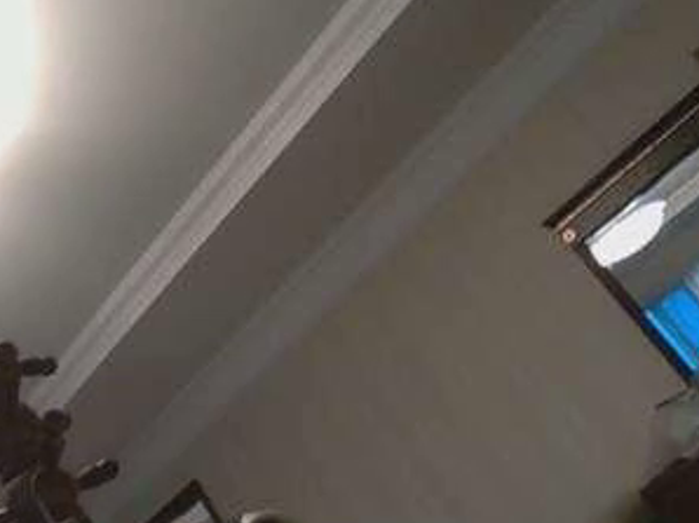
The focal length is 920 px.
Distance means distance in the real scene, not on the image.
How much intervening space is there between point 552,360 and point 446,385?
481 mm

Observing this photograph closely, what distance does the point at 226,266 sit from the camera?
3836 mm

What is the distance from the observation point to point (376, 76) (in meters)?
3.312

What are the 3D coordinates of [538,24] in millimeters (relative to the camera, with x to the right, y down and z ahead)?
(713, -908, 3788)

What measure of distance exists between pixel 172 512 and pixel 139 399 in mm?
854

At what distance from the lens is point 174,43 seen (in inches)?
104.66

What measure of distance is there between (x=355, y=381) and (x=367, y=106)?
4.745 feet

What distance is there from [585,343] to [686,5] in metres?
1.281

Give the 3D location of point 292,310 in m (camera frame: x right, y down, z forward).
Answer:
(-0.282, 0.244, 4.507)

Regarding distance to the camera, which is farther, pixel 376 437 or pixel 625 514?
pixel 376 437

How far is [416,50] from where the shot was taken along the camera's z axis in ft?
11.012

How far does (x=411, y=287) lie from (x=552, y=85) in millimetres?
1015

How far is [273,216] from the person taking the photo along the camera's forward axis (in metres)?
3.749

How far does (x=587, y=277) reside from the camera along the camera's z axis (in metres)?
3.791

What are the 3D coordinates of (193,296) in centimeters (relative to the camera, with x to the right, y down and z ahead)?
(-66.7, 15.2, 390.6)

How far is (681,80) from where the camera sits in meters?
3.588

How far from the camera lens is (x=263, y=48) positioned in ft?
9.748

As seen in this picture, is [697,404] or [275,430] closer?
[697,404]

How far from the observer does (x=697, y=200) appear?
3.533 m

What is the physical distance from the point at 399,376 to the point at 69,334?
4.915 feet
